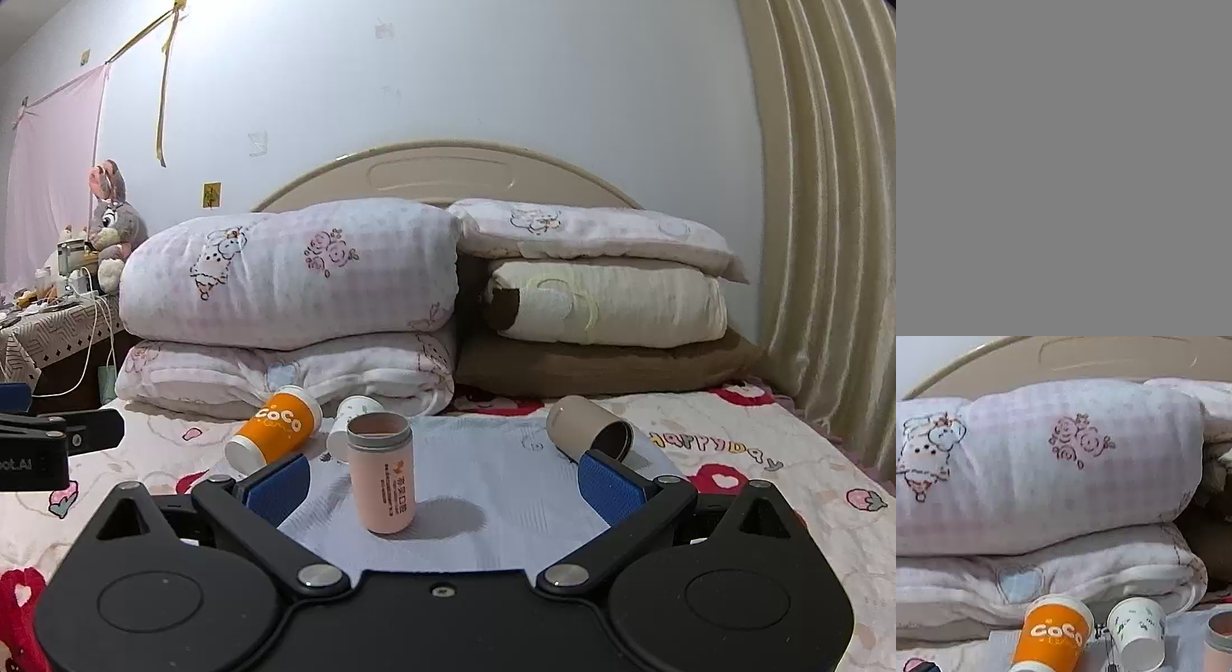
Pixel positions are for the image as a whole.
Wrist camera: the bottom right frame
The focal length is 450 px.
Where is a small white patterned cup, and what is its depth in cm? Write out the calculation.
Position in the image: (1137, 633)
Edge pixels: (1110, 635), (1164, 635)
Span in the image = 1164 − 1110 = 54 px
Actual span ≈ 6.6 cm
Distance from the camera = focal length × actual span / span in the image = 450 × 6.6 / 54 = 55.0 cm
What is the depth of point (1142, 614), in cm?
53.9
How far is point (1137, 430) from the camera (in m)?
0.60
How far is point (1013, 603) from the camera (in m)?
0.61
